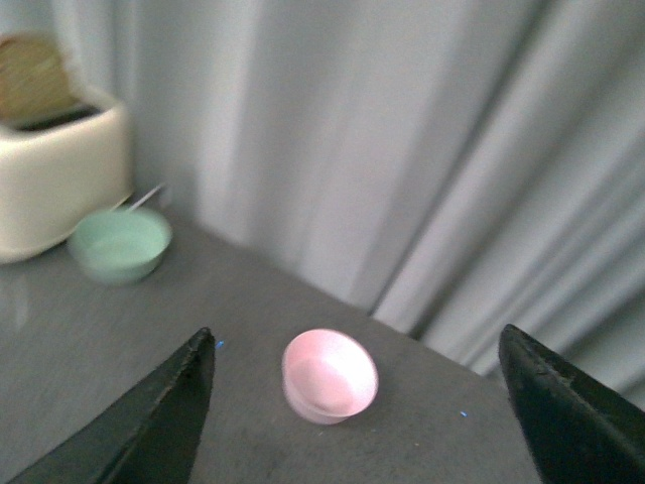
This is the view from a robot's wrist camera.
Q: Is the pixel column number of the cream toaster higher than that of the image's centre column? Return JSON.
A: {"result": "no"}
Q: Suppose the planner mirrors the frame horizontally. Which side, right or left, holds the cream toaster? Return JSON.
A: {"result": "right"}
